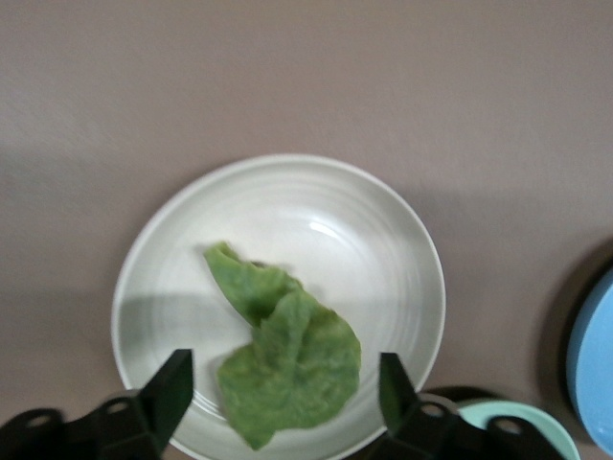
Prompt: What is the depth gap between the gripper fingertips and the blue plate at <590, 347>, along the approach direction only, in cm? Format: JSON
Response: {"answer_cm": 12.4}

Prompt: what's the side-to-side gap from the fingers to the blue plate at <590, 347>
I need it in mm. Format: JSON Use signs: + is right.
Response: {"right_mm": 232}

